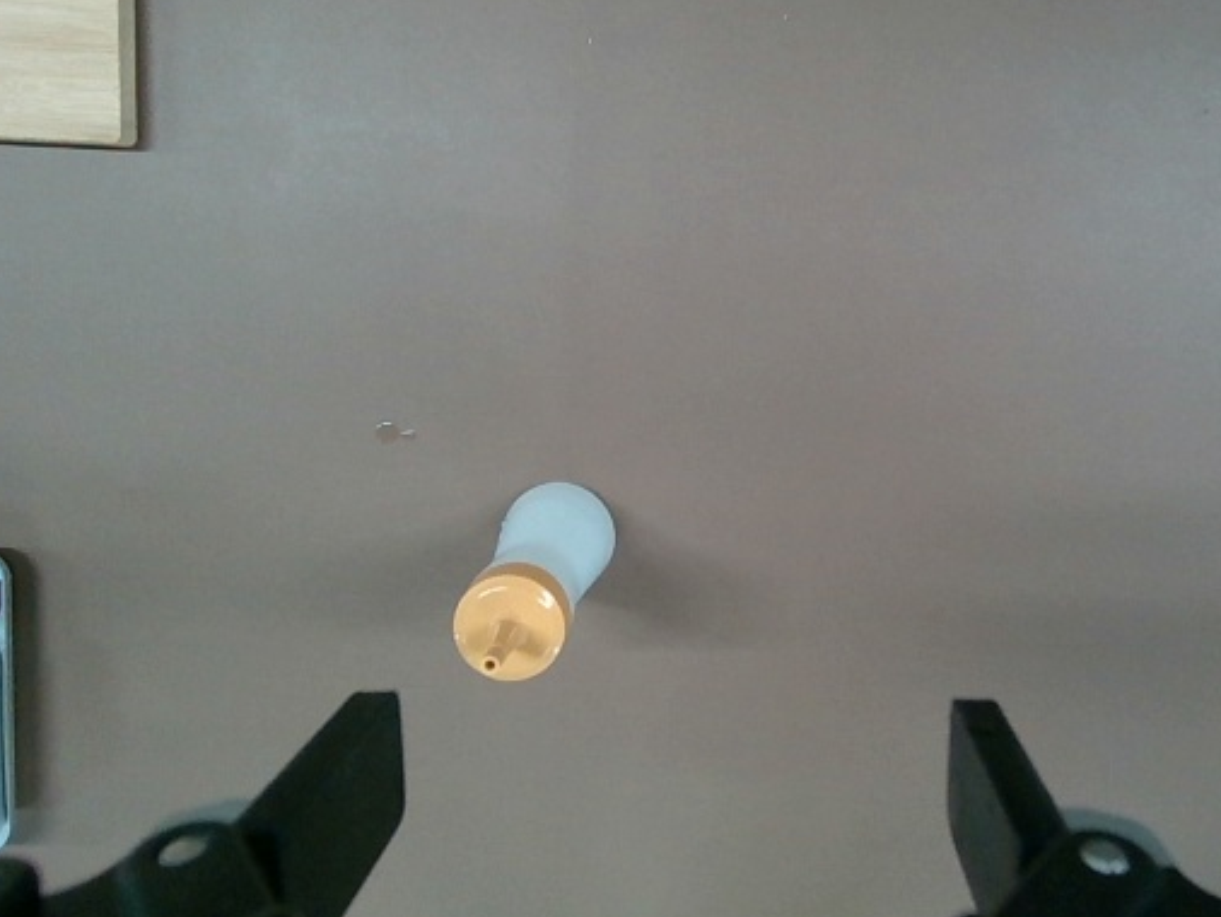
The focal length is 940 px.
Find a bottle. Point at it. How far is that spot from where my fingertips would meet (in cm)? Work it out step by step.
Where the fingertips would meet: at (683, 718), depth: about 16.4 cm
Bottle: at (544, 577), depth: about 44.8 cm
Forward = object depth - fingertip depth = 44.8 - 16.4 = 28.4 cm
Right of the fingertips: about -8.5 cm
Down from the fingertips: about 3.6 cm
Total distance = sqrt(forward^2 + right^2 + down^2) = sqrt(28.4^2 + (-8.5)^2 + 3.6^2) = 29.9 cm
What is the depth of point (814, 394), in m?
0.59
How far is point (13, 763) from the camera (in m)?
0.61
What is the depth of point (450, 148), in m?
0.57
